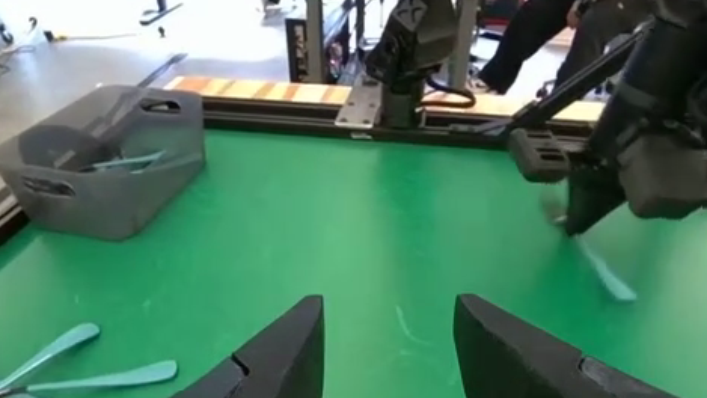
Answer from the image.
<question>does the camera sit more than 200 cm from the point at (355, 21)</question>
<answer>yes</answer>
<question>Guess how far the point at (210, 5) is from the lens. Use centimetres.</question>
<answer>433.6 cm from the camera.</answer>
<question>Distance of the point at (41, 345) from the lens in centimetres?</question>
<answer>Its depth is about 36.5 cm.</answer>
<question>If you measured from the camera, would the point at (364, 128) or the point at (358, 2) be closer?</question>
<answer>The point at (364, 128) is closer to the camera.</answer>
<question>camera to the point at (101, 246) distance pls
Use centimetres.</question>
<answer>Depth: 47.0 cm.</answer>
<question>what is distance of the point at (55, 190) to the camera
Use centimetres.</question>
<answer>I'd say 45.0 cm.</answer>
